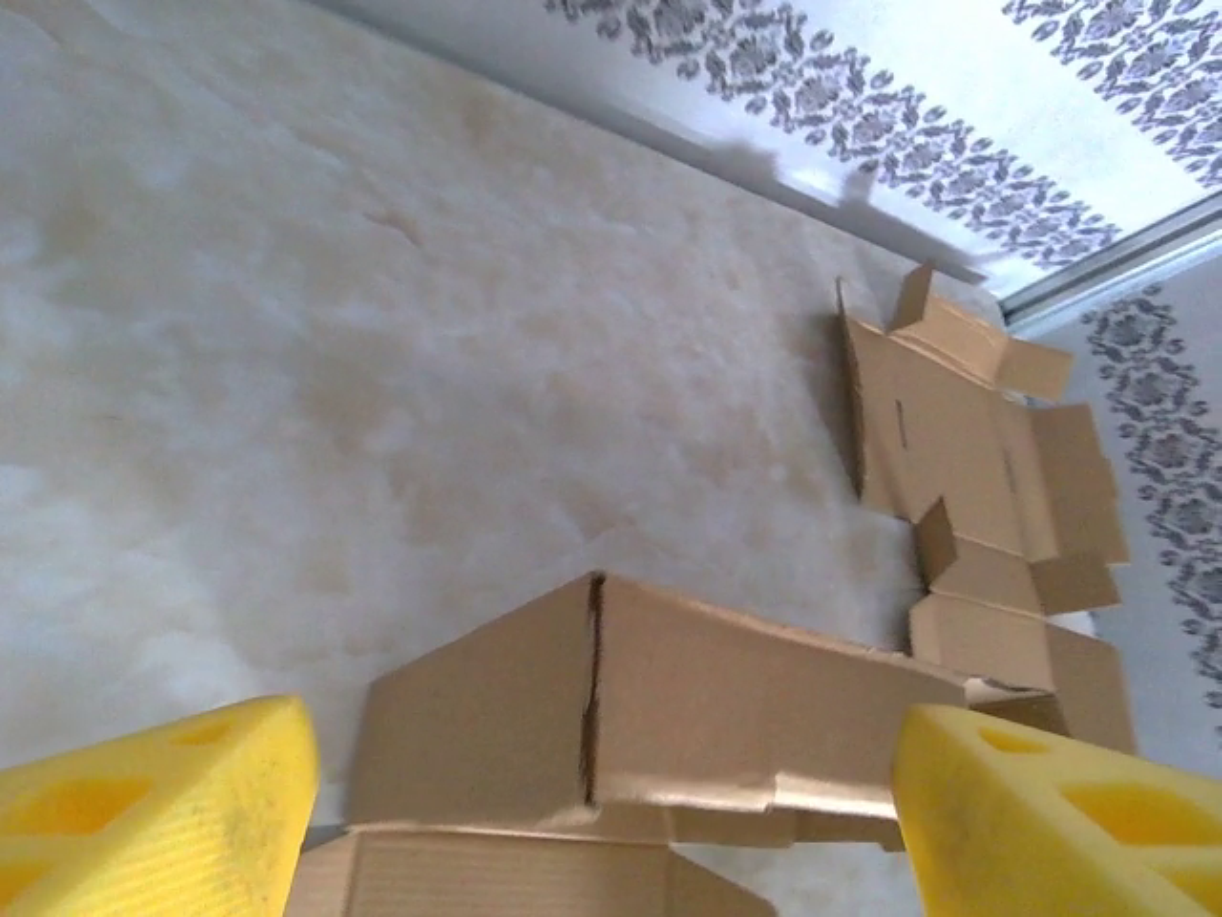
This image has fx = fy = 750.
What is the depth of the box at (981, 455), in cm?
58.4
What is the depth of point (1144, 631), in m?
0.657
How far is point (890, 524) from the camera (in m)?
0.504
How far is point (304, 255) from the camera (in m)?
0.324
